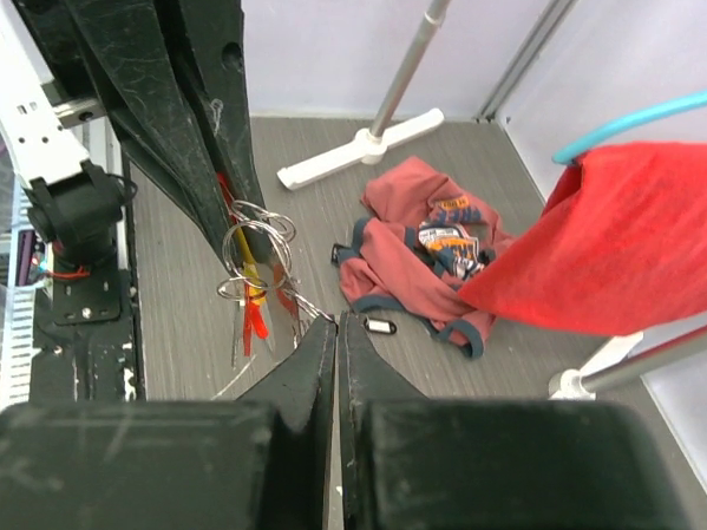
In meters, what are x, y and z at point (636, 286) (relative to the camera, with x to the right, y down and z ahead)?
(0.297, 0.022, 0.488)

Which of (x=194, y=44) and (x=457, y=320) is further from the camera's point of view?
(x=457, y=320)

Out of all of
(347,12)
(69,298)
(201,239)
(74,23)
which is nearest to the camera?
(74,23)

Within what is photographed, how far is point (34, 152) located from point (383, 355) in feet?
1.459

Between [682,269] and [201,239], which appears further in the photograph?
[201,239]

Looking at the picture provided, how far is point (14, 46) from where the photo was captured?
39.0 cm

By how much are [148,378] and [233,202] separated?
1.362ft

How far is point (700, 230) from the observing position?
0.417 m

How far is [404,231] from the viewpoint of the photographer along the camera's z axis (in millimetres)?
668

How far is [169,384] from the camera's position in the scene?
0.515m

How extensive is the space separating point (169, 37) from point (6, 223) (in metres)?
0.550

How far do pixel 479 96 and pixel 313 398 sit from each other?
39.24 inches

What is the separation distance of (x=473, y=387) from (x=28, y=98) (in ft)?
1.943

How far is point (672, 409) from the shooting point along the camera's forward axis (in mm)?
695

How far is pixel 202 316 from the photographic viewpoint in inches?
22.32

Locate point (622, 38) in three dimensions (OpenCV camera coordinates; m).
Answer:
(0.418, -0.352, 0.725)

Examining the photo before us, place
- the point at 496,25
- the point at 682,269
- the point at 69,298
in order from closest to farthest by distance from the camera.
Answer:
the point at 682,269 < the point at 69,298 < the point at 496,25

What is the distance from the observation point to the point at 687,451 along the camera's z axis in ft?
2.202

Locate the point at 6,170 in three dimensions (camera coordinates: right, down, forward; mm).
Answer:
(-451, -123, 586)

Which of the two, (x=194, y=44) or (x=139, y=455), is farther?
(x=194, y=44)

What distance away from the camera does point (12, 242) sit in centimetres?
54.3

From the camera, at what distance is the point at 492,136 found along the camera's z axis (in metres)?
0.937

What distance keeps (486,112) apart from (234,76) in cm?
93.6
